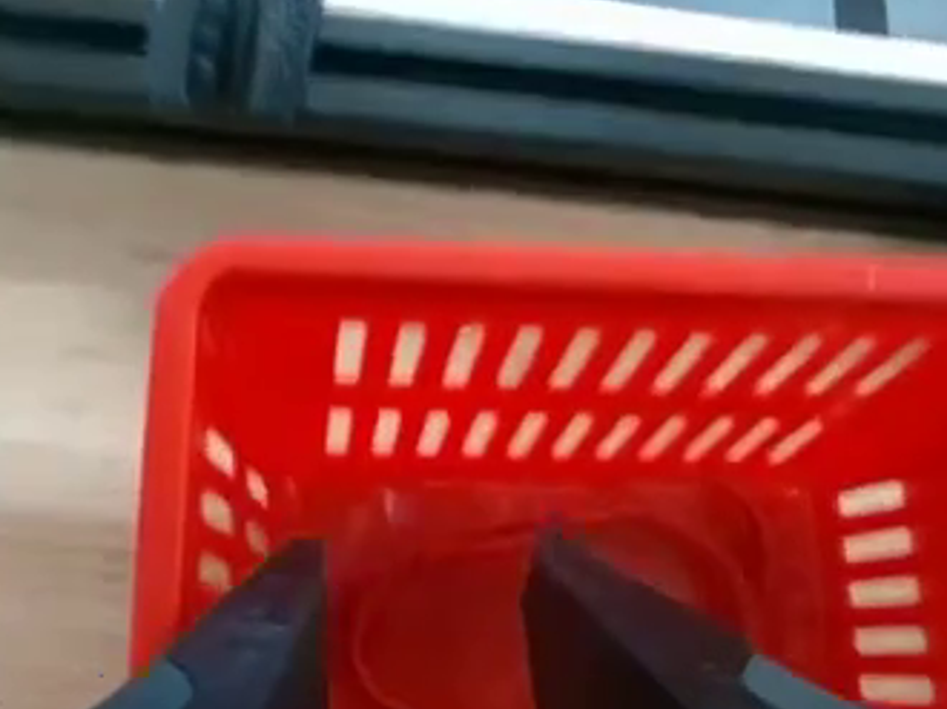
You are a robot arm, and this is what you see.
* **the red basket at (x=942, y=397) side relative to gripper (left/right):** right
* **the red basket range from camera (inches):** 5
